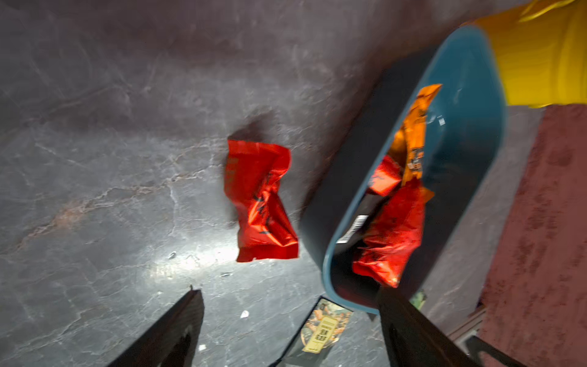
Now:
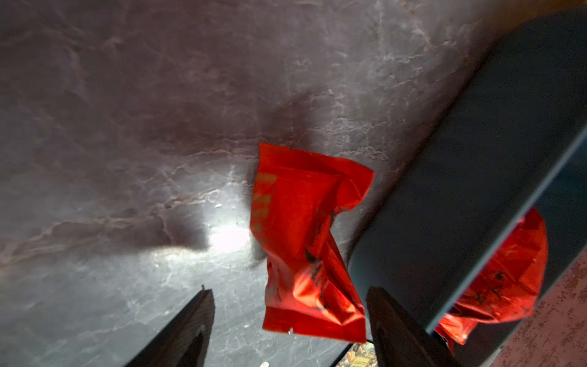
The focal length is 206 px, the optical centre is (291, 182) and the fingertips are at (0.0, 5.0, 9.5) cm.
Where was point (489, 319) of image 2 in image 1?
[385, 246]
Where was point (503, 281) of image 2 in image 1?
[395, 223]
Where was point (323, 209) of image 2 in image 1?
[265, 173]
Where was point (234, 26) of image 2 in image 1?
[209, 76]
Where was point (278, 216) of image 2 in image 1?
[239, 181]
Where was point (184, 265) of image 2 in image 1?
[183, 221]
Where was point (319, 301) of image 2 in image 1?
[264, 227]
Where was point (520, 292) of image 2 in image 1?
[405, 228]
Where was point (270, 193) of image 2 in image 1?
[235, 168]
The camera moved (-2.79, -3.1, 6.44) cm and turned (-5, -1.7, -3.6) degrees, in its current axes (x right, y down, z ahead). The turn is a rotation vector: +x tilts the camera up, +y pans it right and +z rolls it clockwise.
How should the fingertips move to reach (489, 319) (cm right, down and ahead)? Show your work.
Same point in image 1: (385, 246)
Lens distortion: small
Without the rotation = (385, 246) rotated by (5, 1.7, 3.6) degrees = (386, 233)
Shift in x = 386 - 489 = -103 px
Pixels from centre = 386 - 291 = 95 px
Depth = (focal length * move right - pixels from centre * move ahead) / shift = (206 * (-2.79) - 95 * 6.44) / (-103) = (-574.74 - 611.8) / (-103) = -1186.54 / (-103) = 11.5 cm
Right of the camera: about 11.1 cm
Down from the camera: about 7.2 cm
From the fingertips = (right, down, depth) - fingertips = (11.1, 7.2, 11.5) - (0.0, 5.0, 9.5) = (11.1, 2.2, 2.0) cm
Would closing now pinch that exact spot? no
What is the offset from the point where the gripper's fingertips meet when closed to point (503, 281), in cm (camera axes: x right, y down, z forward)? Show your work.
Same point in image 1: (395, 223)
Lens distortion: small
Without the rotation = (395, 223) rotated by (5, 1.7, 3.6) degrees = (399, 212)
Shift in x = 399 - 503 = -104 px
Pixels from centre = 399 - 291 = 108 px
Depth = (focal length * move right - pixels from centre * move ahead) / shift = (206 * (-2.79) - 108 * 6.44) / (-104) = (-574.74 - 695.52) / (-104) = -1270.26 / (-104) = 12.2 cm
Right of the camera: about 12.6 cm
Down from the camera: about 5.5 cm
From the fingertips = (right, down, depth) - fingertips = (12.6, 5.5, 12.2) - (0.0, 5.0, 9.5) = (12.6, 0.5, 2.7) cm
Would closing now pinch that exact spot? no
